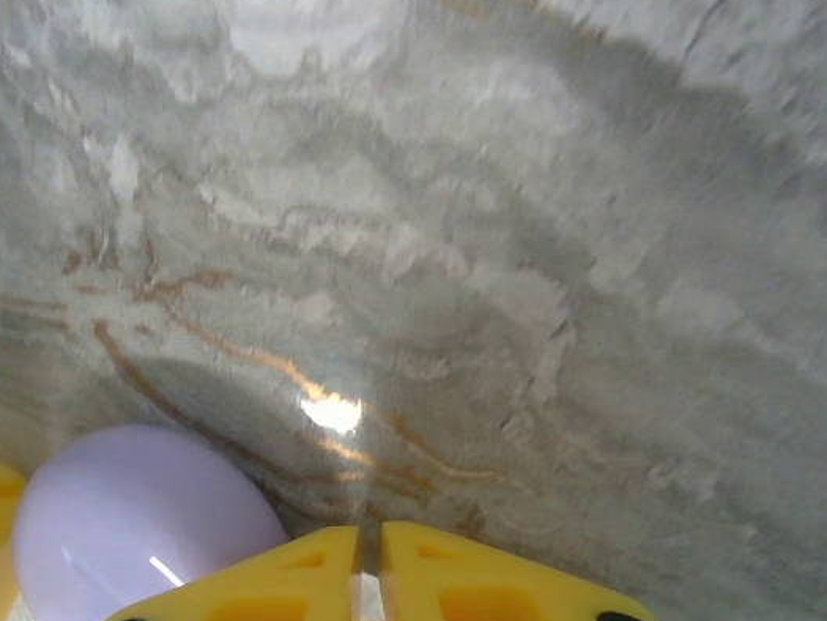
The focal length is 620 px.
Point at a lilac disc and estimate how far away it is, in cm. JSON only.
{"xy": [137, 513], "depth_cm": 8.6}
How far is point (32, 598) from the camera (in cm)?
9.8
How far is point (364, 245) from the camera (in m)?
0.080
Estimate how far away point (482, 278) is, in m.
0.076
